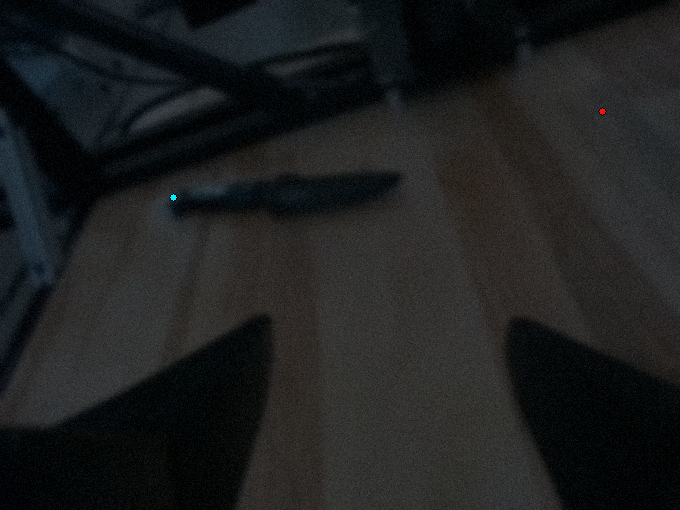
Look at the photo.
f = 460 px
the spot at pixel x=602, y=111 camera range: 11.5 in
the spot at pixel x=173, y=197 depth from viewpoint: 15.0 in
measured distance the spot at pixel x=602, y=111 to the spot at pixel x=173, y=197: 12.7 in
